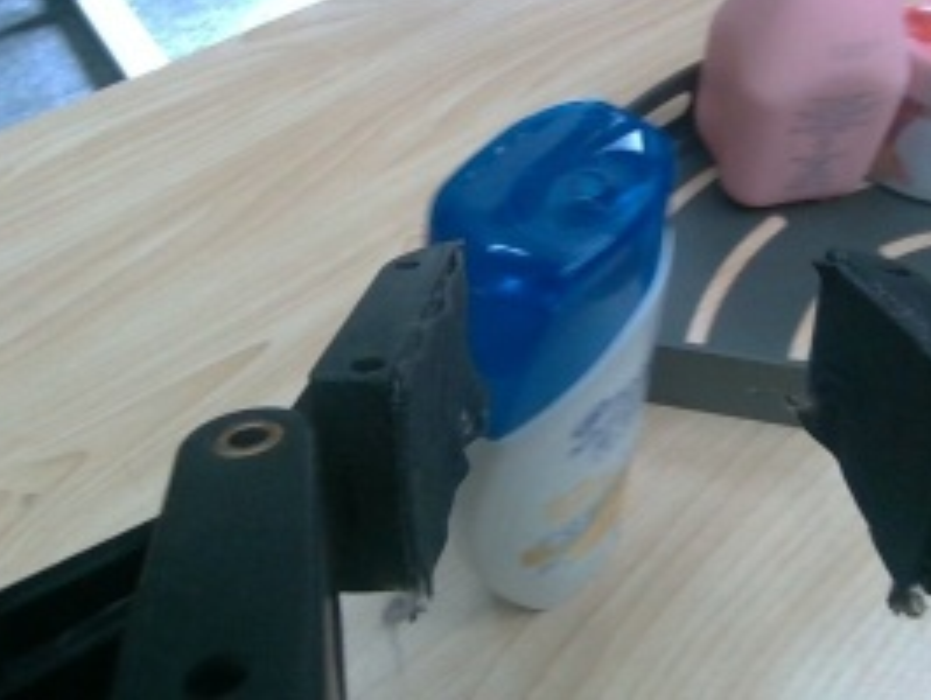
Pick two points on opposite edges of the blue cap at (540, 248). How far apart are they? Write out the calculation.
True size ≈ 3.8 cm
Endpoints: (461, 168), (619, 327)
Size in the image = √((619 − 461)² + (327 − 168)²) = 224 px
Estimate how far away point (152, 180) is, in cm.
35.1
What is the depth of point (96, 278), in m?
0.316
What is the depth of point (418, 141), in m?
0.370
